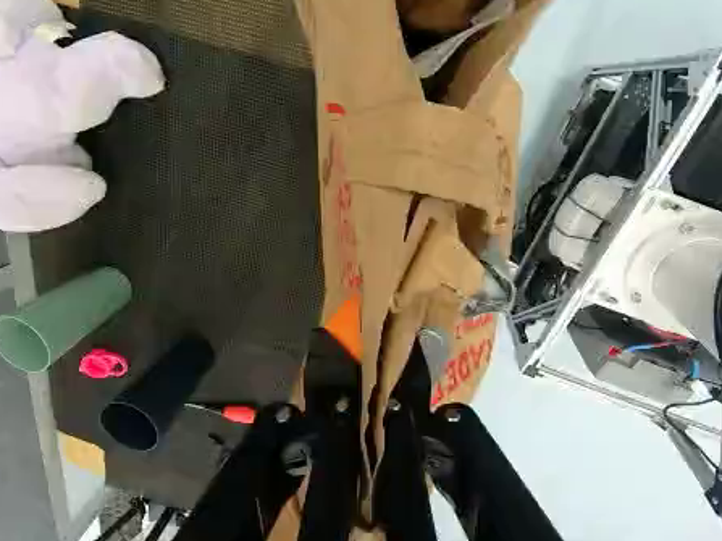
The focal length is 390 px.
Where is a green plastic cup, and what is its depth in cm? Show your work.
Location: (33, 336)
Opposite edges: (50, 290), (75, 343)
Apparent span = sqrt((75 - 50)^2 + (343 - 290)^2) = 59 px
Actual span: about 8.1 cm
Depth = focal length * actual span / apparent span = 390 * 8.1 / 59 = 53.5 cm
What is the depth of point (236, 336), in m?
0.640
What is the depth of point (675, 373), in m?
0.709
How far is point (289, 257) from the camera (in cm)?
56.2
